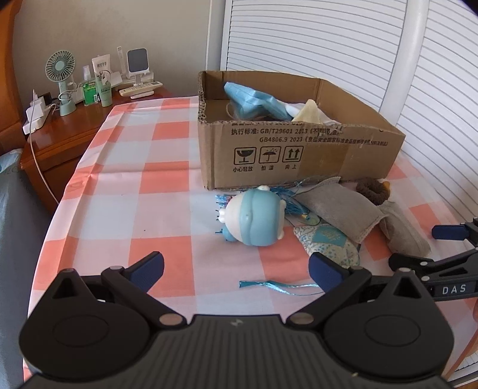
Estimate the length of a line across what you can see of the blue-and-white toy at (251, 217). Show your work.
True span ~ 4.4 cm
Edge pixels: (249, 245), (254, 188)
Apparent span = sqrt((254 - 249)**2 + (245 - 188)**2) = 57 px
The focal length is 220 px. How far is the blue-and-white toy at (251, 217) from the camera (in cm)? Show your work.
Depth = focal length * true span / apparent span = 220 * 4.4 / 57 = 17.0 cm
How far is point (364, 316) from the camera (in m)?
0.05
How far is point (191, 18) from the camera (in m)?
0.69
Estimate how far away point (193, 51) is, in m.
0.81
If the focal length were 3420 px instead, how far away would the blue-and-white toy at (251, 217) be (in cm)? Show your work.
Depth = focal length * true span / apparent span = 3420 * 4.4 / 57 = 264.0 cm
